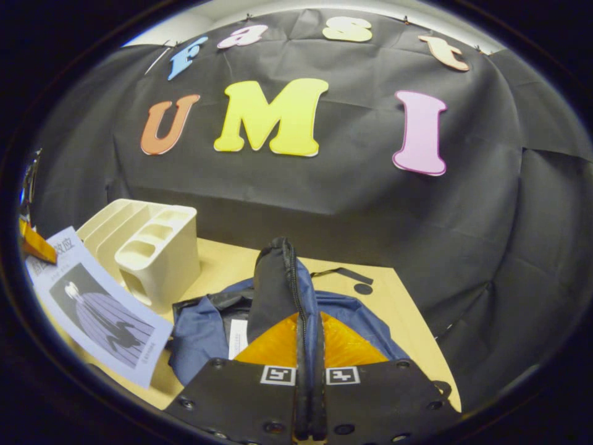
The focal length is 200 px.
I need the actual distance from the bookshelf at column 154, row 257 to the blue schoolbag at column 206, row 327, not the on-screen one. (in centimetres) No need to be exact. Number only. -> 17
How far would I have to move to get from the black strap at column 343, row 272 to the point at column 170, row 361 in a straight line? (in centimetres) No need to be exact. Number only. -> 53
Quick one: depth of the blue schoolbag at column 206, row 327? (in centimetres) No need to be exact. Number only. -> 29
